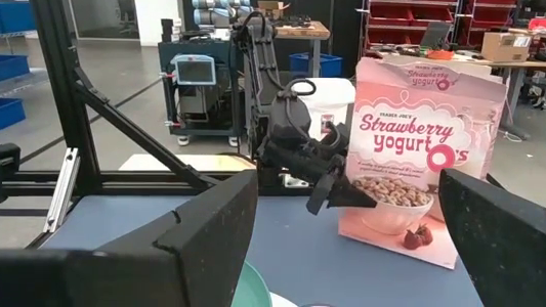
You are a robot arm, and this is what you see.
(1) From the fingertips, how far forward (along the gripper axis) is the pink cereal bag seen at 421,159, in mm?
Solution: 335 mm
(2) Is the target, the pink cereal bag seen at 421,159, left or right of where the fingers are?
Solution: Right
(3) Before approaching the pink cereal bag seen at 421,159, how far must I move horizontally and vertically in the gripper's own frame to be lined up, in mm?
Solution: Right by 142 mm; down by 162 mm
